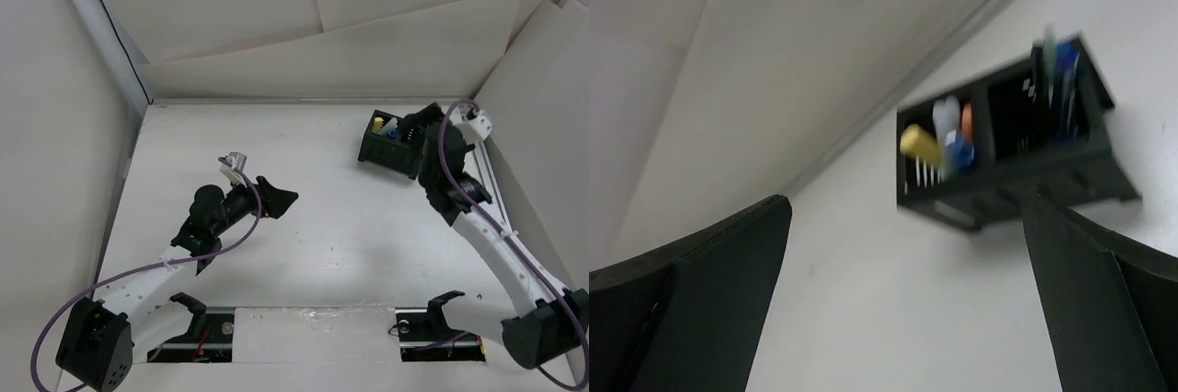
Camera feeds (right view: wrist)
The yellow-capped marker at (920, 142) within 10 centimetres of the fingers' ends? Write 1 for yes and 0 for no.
0
